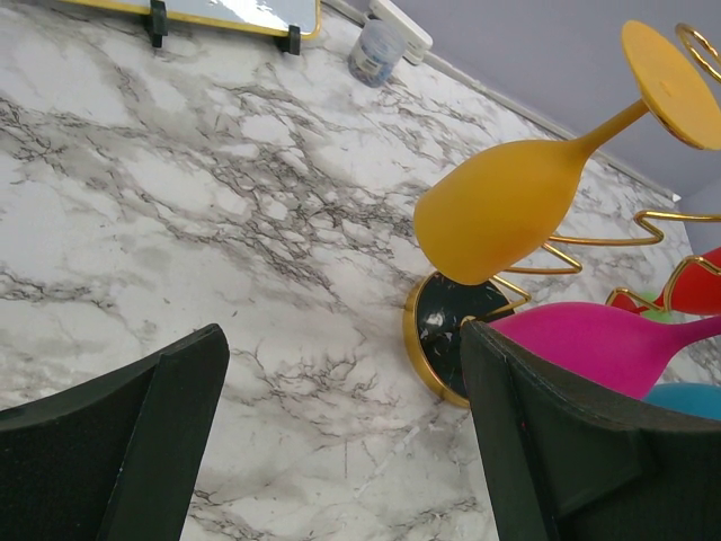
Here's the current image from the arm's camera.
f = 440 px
The point at (404, 327) is how far from the camera? Use a full sentence. The depth of the point at (404, 327) is 44.9 cm.
Work out how far the point at (88, 278) is from the point at (404, 327). Use a full sentence. The straight-line distance between the point at (88, 278) and the point at (404, 327) is 28.2 cm.
How far apart are the point at (548, 462) and the point at (227, 36) in real space, point to point? Use a full sentence. The Euclidean distance from the point at (548, 462) to the point at (227, 36) measures 54.7 cm.
Tell me the distance from the viewpoint to the point at (548, 462). Use a full sentence. Judging by eye, the point at (548, 462) is 8.2 cm from the camera.
Which one is more in the foreground, the point at (240, 462) or the point at (227, 36)? Use a full sentence. Looking at the point at (240, 462) and the point at (227, 36), the camera sits closer to the point at (240, 462).
Looking at this photo, what's the depth of the point at (229, 17)? Use a full sentence. From where the picture was taken, the point at (229, 17) is about 46.4 cm away.
Work out how far the point at (92, 94) is from the camera's viewpoint. Use a full sentence. From where the picture was taken, the point at (92, 94) is about 39.3 cm away.
